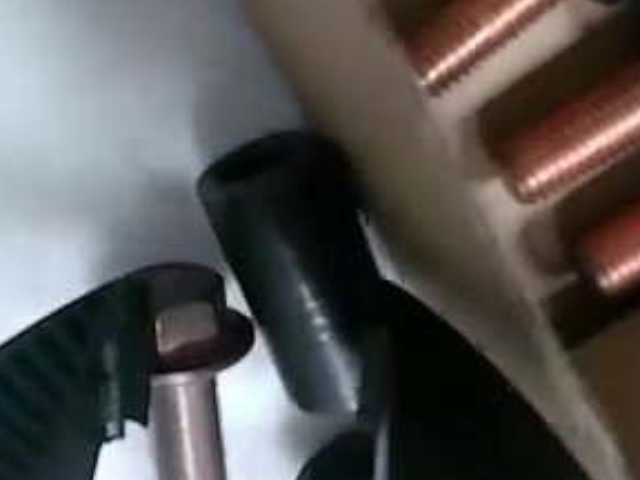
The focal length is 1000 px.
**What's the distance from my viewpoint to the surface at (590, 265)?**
16 cm

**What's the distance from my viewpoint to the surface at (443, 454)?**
10 cm

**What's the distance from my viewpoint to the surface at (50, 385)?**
11 cm

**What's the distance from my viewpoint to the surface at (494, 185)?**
16 cm

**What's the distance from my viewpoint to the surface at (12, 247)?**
14 cm

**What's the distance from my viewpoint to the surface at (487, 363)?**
12 cm

